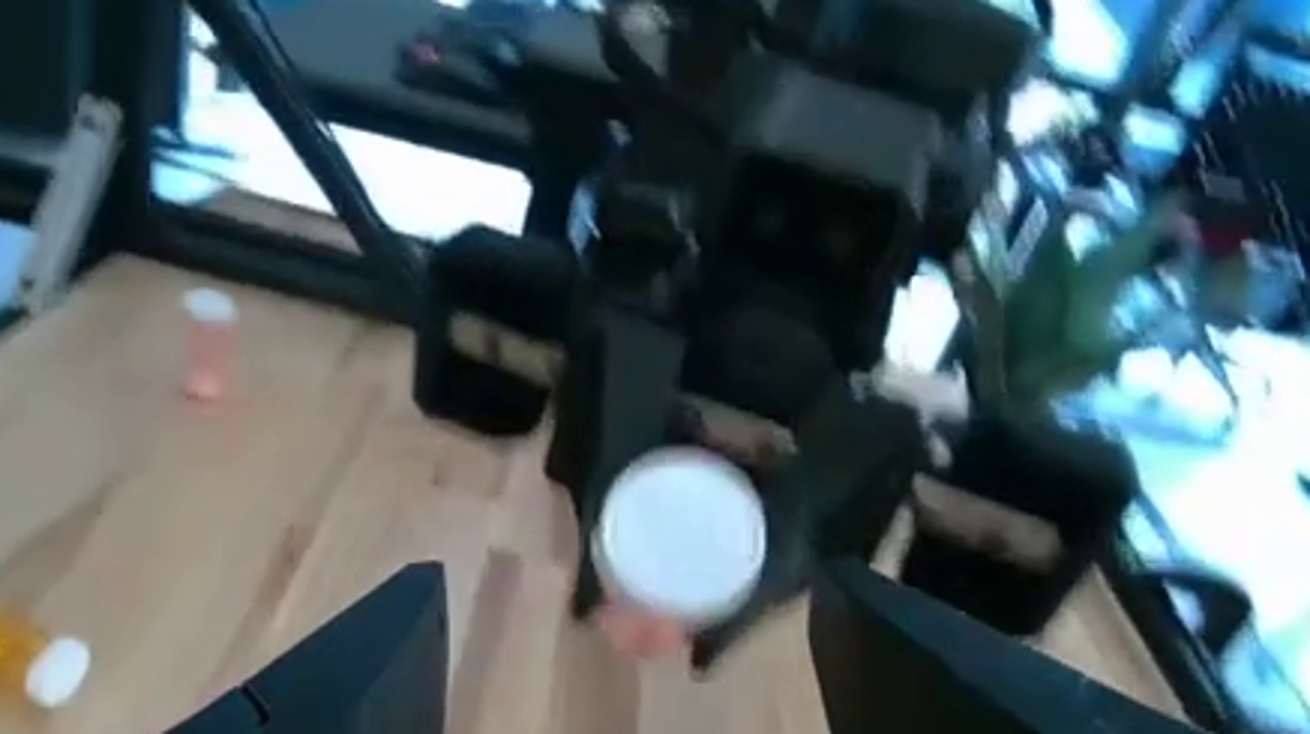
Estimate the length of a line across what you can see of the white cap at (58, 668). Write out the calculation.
Actual size ≈ 2.7 cm
Endpoints: (40, 705), (73, 638)
Apparent size = √((73 - 40)² + (705 - 638)²) = 75 px
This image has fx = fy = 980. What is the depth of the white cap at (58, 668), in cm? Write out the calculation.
Distance from the camera = focal length · actual size / apparent size = 980 · 2.7 / 75 = 35.3 cm
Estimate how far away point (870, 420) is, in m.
0.25
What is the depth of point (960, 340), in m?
0.59
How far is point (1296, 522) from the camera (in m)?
2.76
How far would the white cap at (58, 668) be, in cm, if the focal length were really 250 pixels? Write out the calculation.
Distance from the camera = focal length · actual size / apparent size = 250 · 2.7 / 75 = 9.0 cm
